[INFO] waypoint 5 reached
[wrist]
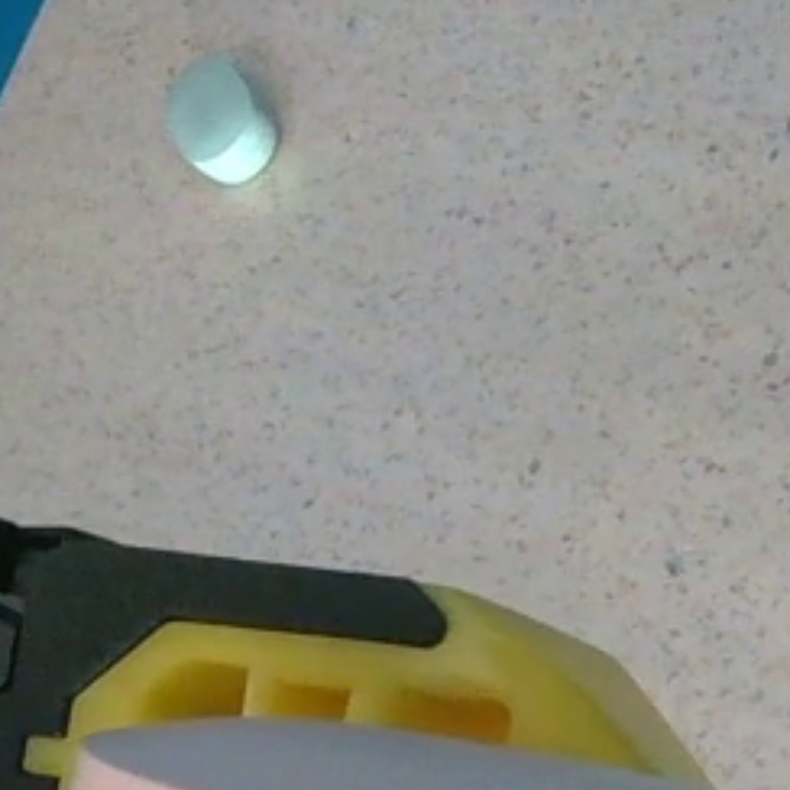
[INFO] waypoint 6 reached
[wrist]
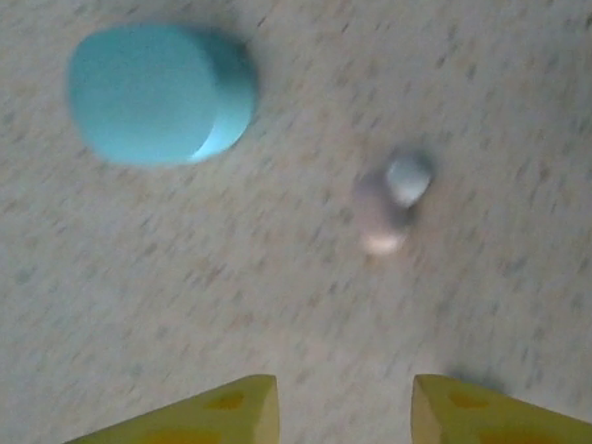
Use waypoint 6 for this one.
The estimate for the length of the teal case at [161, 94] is 0.060 metres.
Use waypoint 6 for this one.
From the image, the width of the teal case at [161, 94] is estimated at 0.040 metres.
